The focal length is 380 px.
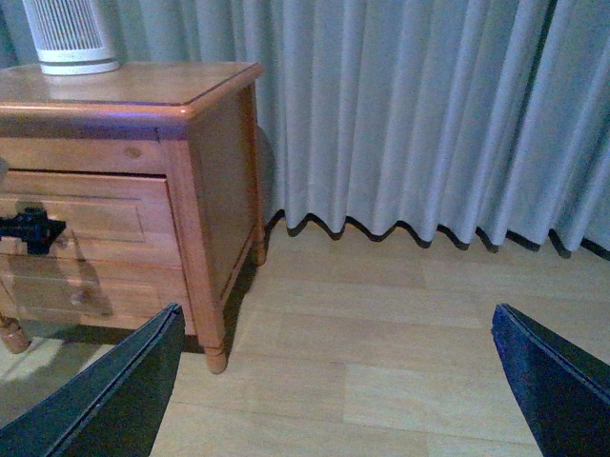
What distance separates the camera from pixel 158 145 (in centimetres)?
46.4

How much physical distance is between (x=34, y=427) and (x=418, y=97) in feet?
3.164

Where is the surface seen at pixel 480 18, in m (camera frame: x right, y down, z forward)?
(0.365, -0.446, 0.781)

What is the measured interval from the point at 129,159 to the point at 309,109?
0.563 meters

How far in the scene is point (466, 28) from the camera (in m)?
0.791

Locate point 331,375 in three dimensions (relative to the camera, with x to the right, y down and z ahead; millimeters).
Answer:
(49, 270, 716)

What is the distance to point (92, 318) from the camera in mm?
640

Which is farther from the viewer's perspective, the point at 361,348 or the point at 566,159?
the point at 566,159

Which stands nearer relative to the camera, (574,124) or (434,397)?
(434,397)

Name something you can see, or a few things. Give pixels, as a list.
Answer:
- nightstand [125, 95]

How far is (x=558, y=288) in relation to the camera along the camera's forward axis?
951 millimetres

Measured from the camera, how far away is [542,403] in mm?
83

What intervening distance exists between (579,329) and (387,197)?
0.532m

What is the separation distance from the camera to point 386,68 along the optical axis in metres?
0.876

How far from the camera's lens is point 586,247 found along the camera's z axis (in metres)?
1.107

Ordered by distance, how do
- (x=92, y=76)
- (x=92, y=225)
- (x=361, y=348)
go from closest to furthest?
(x=92, y=225), (x=92, y=76), (x=361, y=348)

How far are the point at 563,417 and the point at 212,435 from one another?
64.8 cm

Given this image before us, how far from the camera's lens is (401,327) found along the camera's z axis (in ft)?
2.717
